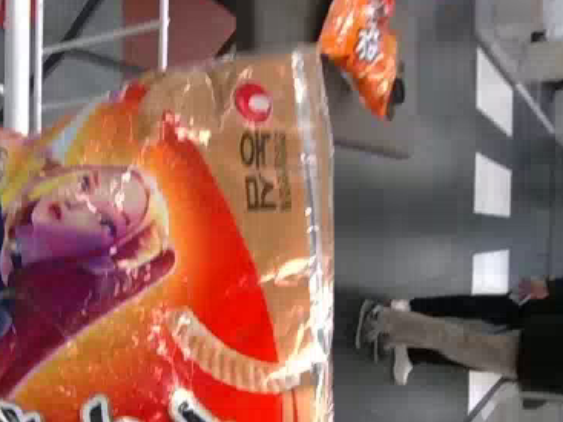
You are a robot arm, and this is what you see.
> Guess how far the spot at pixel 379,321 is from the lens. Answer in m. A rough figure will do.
3.2
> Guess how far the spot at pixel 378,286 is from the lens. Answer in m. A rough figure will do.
3.5
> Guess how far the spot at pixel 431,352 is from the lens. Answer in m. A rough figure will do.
3.3
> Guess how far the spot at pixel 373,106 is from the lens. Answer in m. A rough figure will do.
1.1
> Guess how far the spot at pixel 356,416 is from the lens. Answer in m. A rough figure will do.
3.2
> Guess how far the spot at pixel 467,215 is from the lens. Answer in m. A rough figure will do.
5.3
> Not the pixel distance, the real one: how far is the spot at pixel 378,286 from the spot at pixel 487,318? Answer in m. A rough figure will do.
0.6
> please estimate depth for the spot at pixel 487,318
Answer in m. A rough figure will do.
3.2
